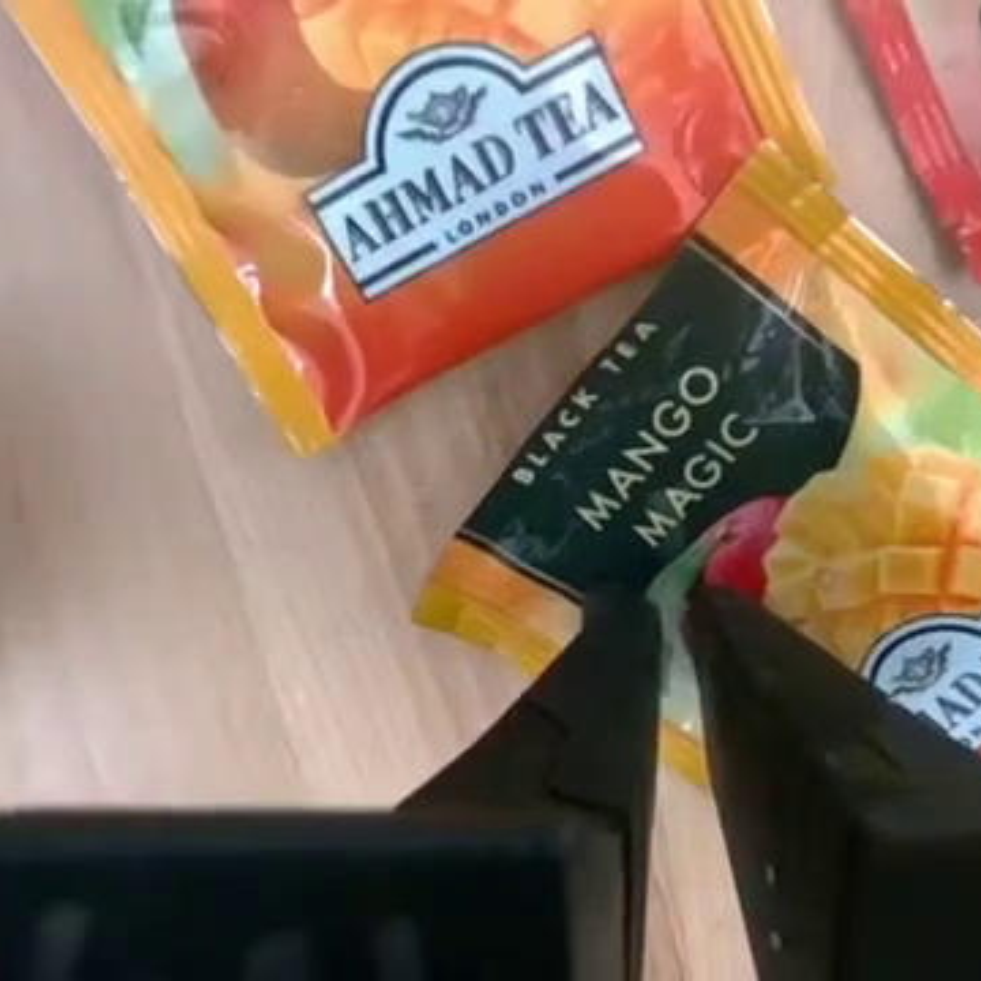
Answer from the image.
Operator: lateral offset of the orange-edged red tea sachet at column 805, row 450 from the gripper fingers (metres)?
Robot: Best guess: 0.011 metres to the right.
